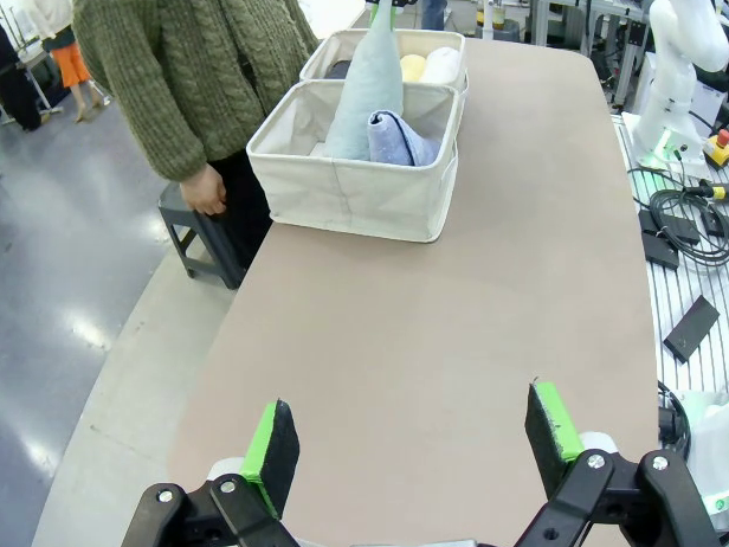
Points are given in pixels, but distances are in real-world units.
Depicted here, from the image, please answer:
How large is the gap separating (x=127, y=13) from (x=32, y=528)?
1850 millimetres

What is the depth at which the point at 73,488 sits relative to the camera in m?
1.23

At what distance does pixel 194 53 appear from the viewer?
0.69 meters

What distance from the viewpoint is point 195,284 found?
1783 millimetres

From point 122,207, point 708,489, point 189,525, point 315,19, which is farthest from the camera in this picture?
point 122,207

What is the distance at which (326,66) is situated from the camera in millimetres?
804

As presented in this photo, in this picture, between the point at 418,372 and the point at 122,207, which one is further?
the point at 122,207

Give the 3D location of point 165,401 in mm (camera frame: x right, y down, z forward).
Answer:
(-750, 480, 1446)

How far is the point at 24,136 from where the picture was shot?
3193 mm

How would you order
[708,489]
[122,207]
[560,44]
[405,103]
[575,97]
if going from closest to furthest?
[708,489]
[405,103]
[575,97]
[122,207]
[560,44]

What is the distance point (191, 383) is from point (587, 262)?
4.632 feet

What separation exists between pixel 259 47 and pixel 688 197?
3.282ft

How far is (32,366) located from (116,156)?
157.4cm

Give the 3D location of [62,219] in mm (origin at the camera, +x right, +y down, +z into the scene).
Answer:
(-1917, -349, 2237)

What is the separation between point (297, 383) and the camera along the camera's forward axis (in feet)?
1.70

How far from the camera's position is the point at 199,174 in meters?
0.77

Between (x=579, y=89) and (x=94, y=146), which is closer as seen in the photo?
(x=579, y=89)

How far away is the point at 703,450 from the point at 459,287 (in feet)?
1.51

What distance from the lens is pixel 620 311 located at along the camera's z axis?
0.52m

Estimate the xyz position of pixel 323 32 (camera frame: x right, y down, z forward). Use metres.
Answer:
(-0.125, -0.740, 1.173)

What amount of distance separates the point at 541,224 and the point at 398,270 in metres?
0.24

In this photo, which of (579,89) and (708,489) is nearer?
(708,489)

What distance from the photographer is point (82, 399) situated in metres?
1.48
